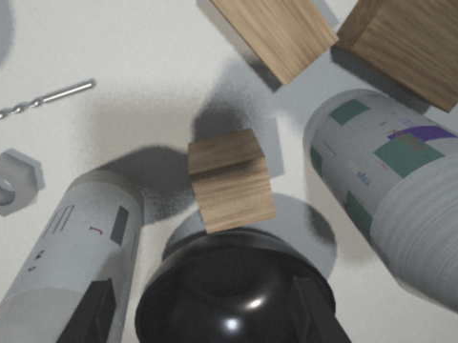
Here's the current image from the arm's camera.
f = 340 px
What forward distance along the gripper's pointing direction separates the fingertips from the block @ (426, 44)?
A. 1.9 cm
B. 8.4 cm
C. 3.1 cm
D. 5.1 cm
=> B. 8.4 cm
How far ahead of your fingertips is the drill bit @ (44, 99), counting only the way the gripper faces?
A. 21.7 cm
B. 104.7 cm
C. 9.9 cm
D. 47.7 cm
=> C. 9.9 cm
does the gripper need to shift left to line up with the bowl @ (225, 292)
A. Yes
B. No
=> B. No
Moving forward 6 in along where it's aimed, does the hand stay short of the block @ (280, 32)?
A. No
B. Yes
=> A. No
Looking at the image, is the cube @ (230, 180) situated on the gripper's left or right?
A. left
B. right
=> B. right
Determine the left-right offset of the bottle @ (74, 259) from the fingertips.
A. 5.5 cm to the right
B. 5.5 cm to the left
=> B. 5.5 cm to the left
